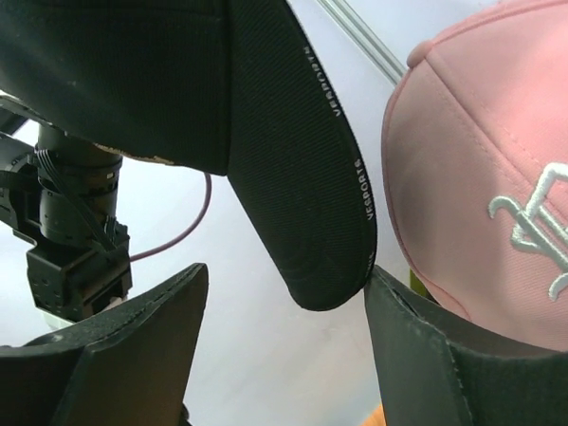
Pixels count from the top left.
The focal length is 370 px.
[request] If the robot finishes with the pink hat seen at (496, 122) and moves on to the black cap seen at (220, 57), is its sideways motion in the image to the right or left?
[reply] left
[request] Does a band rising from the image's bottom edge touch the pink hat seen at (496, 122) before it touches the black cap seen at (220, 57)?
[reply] yes
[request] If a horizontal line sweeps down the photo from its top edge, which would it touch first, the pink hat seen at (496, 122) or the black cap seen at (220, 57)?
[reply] the black cap
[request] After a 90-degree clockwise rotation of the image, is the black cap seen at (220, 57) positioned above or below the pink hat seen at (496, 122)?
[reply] above
